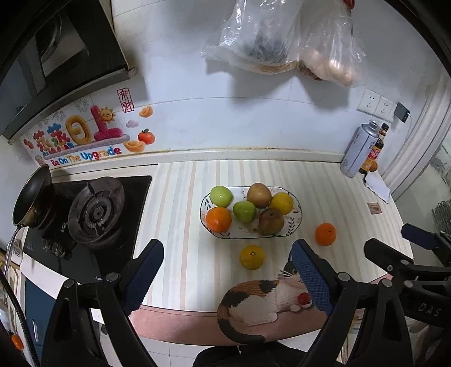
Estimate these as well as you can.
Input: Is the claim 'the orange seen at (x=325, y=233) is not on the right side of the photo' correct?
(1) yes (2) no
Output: 2
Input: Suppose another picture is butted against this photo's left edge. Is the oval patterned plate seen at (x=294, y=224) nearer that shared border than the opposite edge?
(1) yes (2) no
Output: 2
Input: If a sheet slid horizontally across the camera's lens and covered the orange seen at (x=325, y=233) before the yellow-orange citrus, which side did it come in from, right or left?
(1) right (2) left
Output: 1
